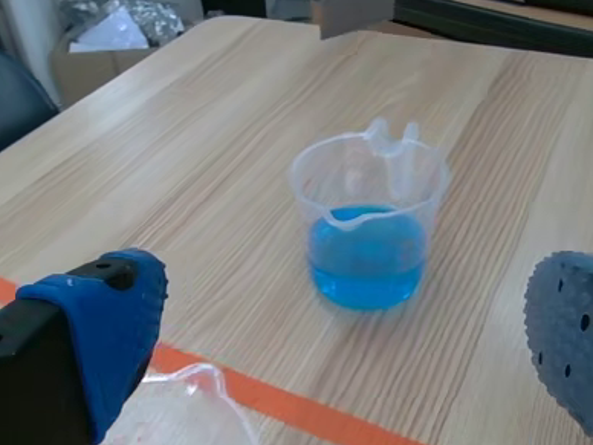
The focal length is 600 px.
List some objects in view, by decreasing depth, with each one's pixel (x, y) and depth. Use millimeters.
cardboard box: [77, 74]; 2231 mm
clear plastic measuring cup: [369, 201]; 410 mm

